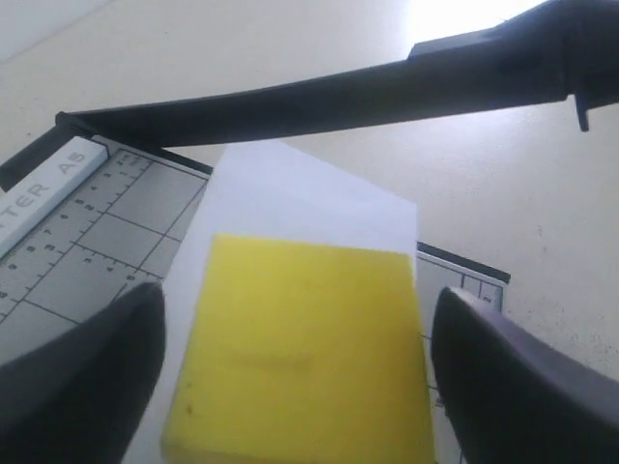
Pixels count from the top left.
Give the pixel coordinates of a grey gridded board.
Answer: (98, 243)
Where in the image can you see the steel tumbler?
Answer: No steel tumbler visible.
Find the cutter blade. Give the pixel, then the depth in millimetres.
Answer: (319, 101), 190 mm
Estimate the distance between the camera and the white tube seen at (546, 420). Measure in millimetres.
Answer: Not in this picture.
